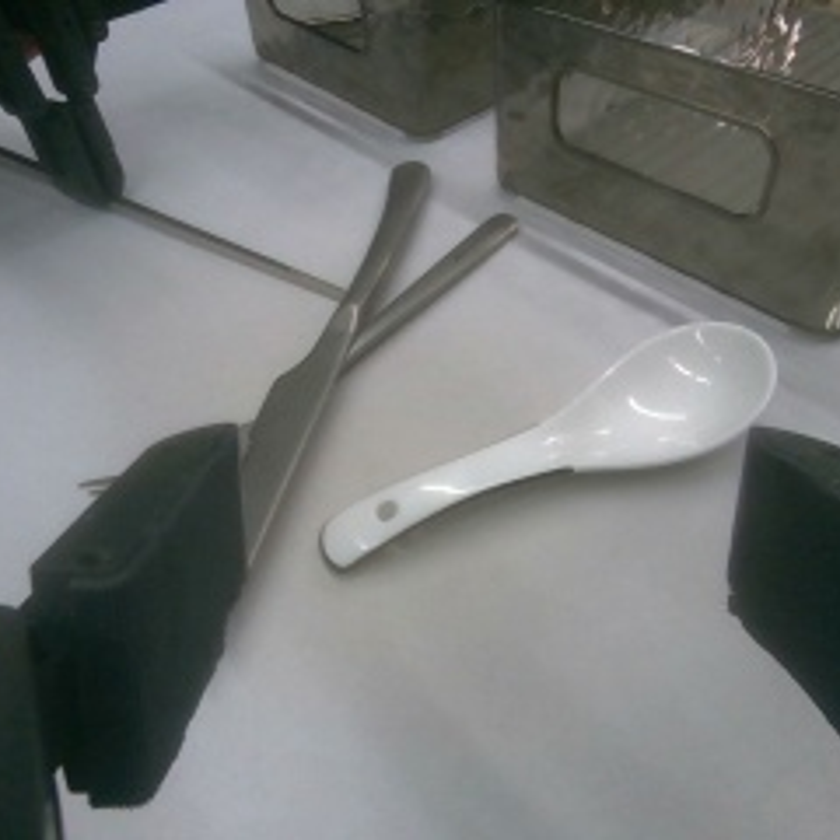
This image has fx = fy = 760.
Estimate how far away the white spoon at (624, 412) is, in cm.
21.4
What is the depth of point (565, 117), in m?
0.270
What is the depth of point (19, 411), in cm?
25.5
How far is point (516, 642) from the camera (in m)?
0.186
